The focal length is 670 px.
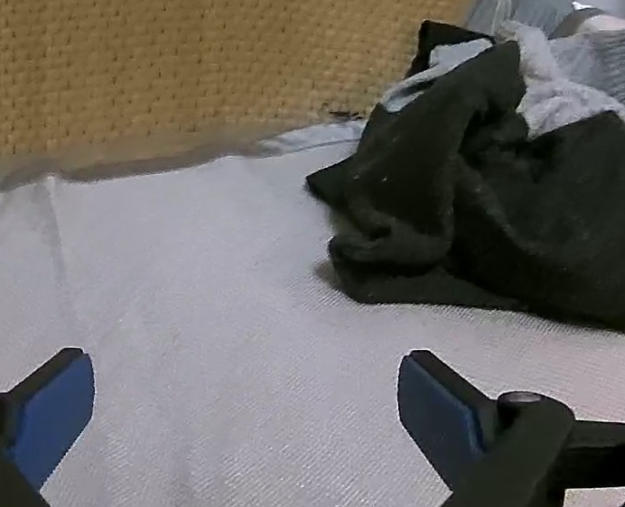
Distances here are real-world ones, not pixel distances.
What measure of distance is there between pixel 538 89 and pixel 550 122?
1.75 inches

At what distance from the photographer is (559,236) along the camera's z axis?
1.826 ft

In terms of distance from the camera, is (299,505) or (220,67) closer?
(299,505)

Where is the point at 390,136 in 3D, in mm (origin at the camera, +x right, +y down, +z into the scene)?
(75, -110, 632)

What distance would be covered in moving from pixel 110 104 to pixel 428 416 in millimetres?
644

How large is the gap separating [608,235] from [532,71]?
0.206m

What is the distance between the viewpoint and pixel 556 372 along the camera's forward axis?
50.2 cm

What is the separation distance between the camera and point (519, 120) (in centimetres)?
60.7

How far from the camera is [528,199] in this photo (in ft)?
1.859

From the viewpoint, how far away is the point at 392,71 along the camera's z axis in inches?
34.03

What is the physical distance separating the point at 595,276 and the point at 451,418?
47.2 cm

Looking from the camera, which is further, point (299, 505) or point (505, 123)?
point (505, 123)

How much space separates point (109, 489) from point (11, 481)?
0.322 metres

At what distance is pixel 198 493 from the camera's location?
381 mm

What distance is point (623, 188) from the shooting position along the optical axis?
55.5cm

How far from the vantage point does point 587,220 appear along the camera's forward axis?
554mm

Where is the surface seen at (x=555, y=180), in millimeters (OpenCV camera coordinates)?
(214, -61, 565)

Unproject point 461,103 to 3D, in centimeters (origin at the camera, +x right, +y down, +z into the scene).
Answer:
(13.4, -13.3, 58.3)

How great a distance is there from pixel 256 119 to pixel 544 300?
409 millimetres

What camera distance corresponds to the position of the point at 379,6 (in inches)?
31.98
